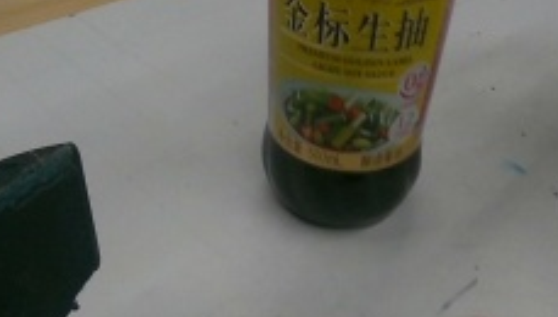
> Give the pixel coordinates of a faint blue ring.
I don't see the faint blue ring anywhere in the frame.
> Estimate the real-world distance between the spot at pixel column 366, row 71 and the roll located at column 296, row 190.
I can't tell, because I don't see any roll.
> is there a bottle here
yes
